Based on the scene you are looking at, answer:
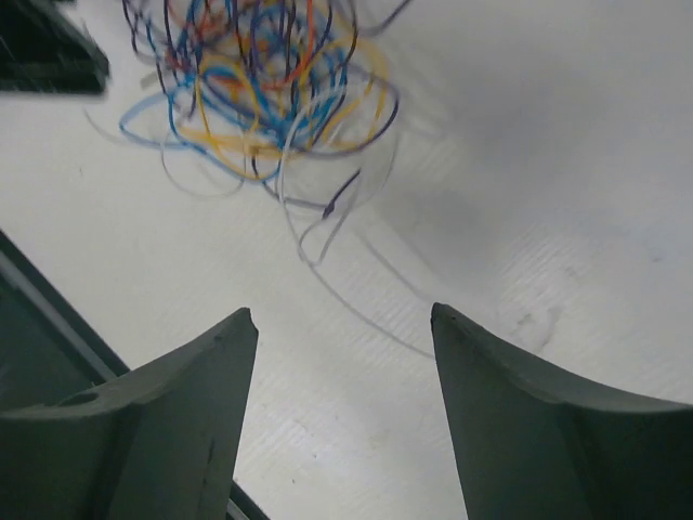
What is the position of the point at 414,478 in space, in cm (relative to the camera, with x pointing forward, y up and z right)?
(26.7, -13.5, 4.2)

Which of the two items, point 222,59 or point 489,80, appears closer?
point 489,80

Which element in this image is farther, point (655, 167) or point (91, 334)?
point (91, 334)

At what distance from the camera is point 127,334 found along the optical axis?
307mm

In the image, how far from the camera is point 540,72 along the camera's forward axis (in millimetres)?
200

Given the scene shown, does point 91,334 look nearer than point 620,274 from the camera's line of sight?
No

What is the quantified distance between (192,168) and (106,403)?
0.217 m

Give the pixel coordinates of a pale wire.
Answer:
(301, 245)

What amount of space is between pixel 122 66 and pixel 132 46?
0.014 meters

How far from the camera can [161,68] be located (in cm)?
25.3

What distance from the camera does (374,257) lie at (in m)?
0.243

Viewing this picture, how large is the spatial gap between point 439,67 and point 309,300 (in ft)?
0.486

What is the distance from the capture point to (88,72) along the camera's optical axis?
0.385 feet

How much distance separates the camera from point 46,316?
1.064 feet

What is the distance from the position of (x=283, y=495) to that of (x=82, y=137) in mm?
283

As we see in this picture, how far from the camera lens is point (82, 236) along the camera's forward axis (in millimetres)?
299

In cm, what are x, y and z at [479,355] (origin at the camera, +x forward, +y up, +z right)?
(9.9, -2.1, 3.1)

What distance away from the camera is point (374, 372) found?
259 millimetres
